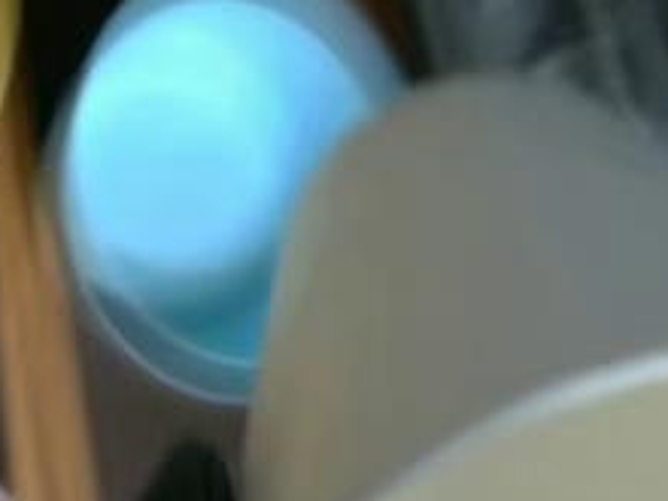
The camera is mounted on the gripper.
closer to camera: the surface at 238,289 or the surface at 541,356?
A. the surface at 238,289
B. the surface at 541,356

B. the surface at 541,356

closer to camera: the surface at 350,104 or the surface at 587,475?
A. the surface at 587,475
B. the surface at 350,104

A. the surface at 587,475

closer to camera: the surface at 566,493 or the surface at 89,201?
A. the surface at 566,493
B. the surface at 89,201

A. the surface at 566,493

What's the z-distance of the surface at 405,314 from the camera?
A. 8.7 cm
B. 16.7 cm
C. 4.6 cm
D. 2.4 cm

A. 8.7 cm

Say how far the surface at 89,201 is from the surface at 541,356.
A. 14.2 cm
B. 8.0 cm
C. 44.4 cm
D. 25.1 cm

D. 25.1 cm

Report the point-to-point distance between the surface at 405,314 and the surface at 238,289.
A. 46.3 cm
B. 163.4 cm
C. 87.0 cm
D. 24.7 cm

D. 24.7 cm

